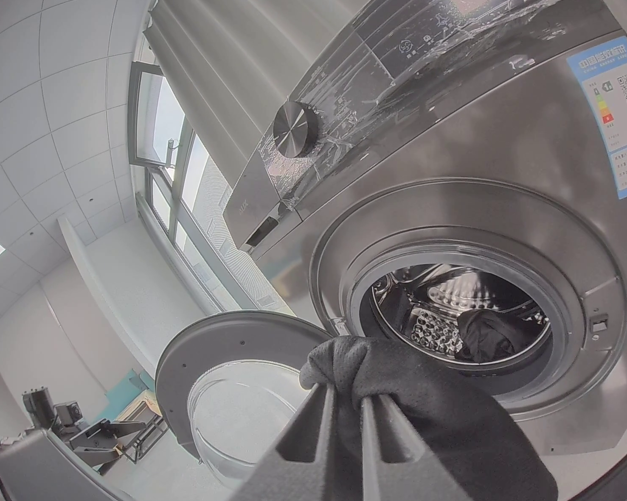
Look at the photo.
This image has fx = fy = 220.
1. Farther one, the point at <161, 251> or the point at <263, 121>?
The point at <161, 251>.
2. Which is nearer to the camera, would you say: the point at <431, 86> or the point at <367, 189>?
The point at <431, 86>.
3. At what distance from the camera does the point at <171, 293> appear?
3251 millimeters.
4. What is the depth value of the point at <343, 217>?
254 millimeters.
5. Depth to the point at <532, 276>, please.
143 millimeters.
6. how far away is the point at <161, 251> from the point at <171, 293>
695 millimeters.
